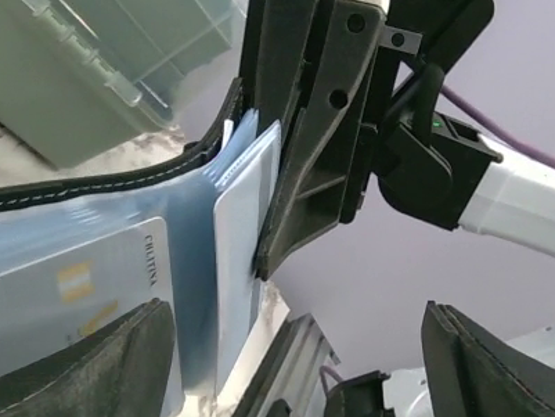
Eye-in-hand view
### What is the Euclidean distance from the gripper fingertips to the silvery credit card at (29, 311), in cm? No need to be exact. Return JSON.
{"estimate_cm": 7}

